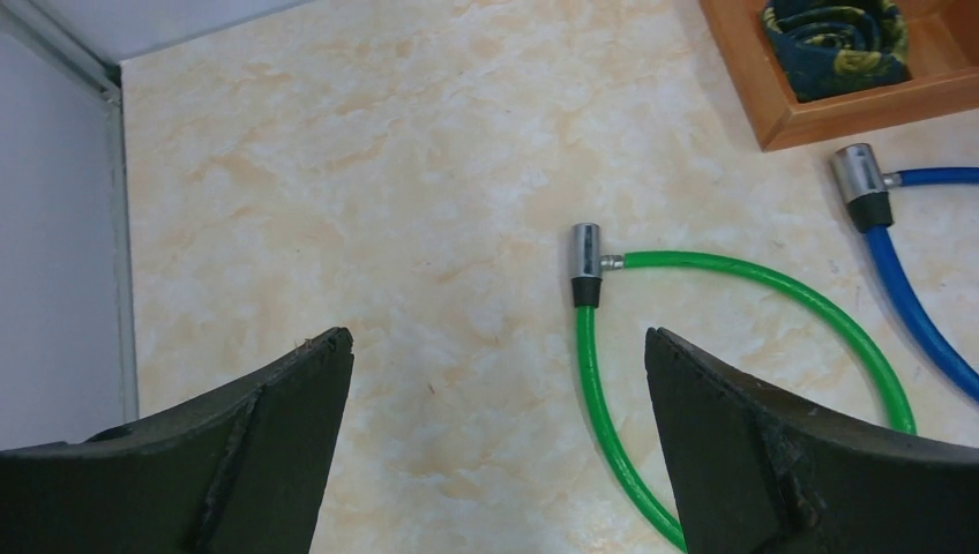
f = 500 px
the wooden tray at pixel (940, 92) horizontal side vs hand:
Right
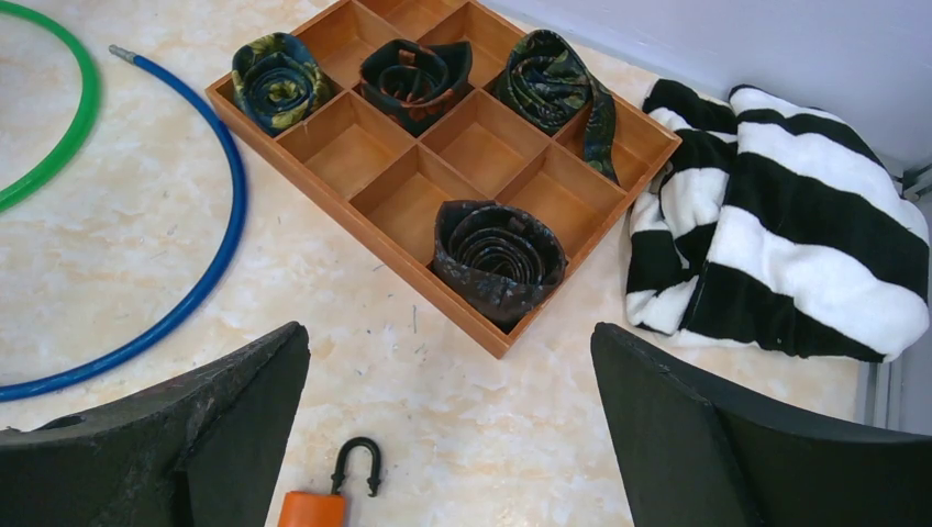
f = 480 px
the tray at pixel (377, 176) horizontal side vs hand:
Left
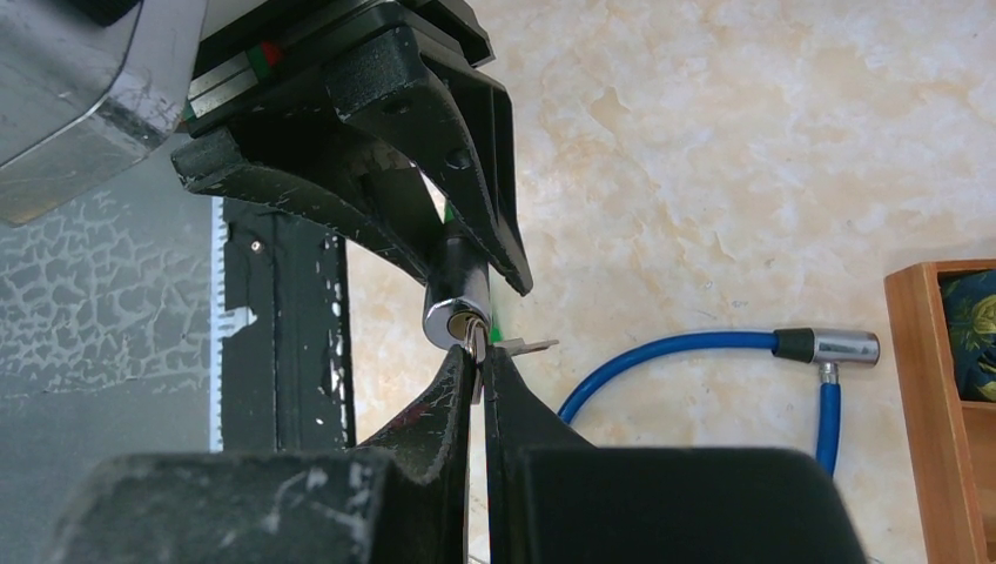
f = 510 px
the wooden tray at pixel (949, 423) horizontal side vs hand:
Right
